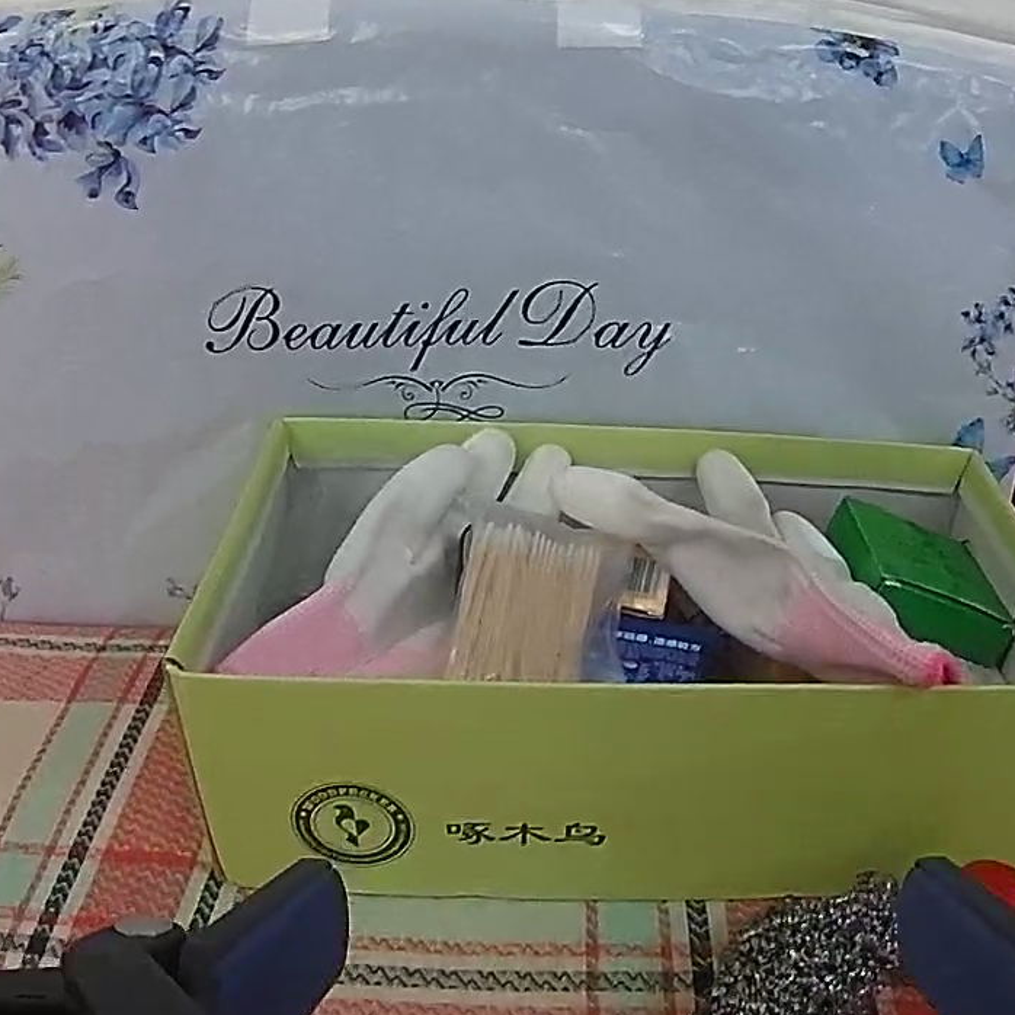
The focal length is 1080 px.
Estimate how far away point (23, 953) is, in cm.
28.3
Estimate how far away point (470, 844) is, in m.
0.307
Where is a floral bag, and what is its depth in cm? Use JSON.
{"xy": [463, 237], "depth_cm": 36.2}
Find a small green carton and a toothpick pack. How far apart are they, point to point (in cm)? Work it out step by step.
Small green carton: at (921, 572), depth ~ 36.9 cm
Toothpick pack: at (524, 594), depth ~ 33.6 cm
Difference in the image plane ~ 13.5 cm
Depth difference = 36.9 - 33.6 = 3.3 cm
Straight-line distance = sqrt(difference in the image plane**2 + depth difference**2) = sqrt(13.5**2 + 3.3**2) = 13.9 cm
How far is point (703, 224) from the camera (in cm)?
36.7
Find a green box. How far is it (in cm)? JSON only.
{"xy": [652, 777], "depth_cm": 29.5}
